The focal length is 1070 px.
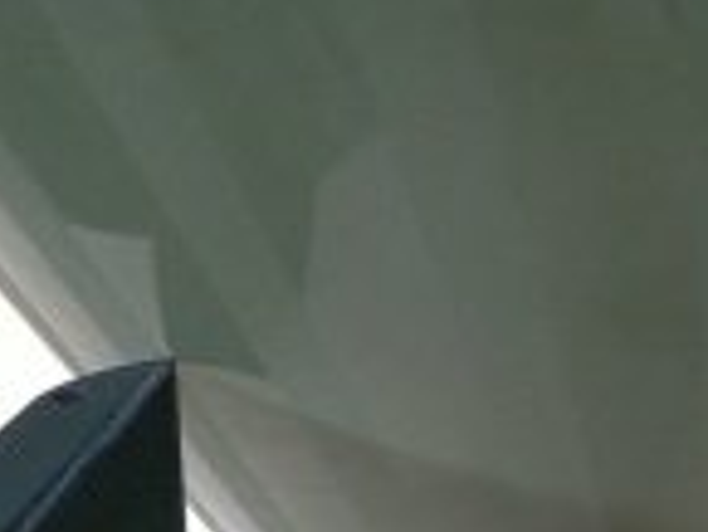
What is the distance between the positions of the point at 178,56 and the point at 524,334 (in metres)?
0.037

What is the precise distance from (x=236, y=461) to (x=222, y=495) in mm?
17

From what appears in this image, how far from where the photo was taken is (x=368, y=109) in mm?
80

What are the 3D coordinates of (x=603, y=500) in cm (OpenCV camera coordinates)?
(2.2, 2.1, 9.1)

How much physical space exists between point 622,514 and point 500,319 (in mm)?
21

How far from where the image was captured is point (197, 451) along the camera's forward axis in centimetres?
10.8

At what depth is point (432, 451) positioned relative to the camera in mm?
106

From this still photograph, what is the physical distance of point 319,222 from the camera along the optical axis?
0.291ft

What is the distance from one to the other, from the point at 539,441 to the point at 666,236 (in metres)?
0.027

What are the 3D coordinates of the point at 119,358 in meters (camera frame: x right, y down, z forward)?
(-0.021, 0.009, 0.098)

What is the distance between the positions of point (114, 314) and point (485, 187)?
0.111 ft

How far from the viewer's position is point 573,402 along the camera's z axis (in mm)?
98

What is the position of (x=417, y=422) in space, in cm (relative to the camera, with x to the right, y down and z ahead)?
(0.6, 1.5, 10.3)

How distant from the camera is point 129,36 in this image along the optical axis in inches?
3.22

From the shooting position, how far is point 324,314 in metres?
0.096

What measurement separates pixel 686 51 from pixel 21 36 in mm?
50

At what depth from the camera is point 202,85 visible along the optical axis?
0.271ft

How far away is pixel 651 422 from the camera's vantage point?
0.099m
